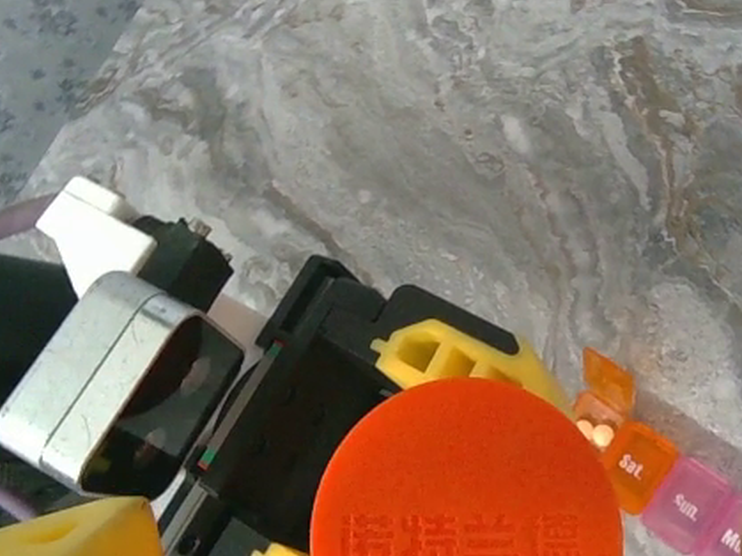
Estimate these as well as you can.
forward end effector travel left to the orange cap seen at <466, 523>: 1.0 cm
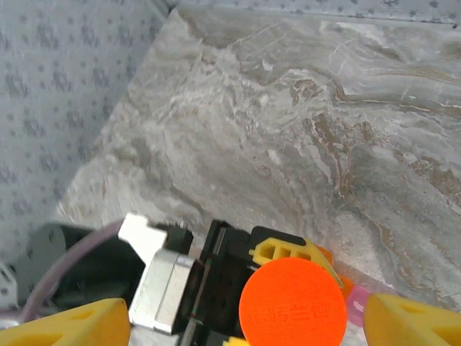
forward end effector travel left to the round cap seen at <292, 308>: 3.7 cm
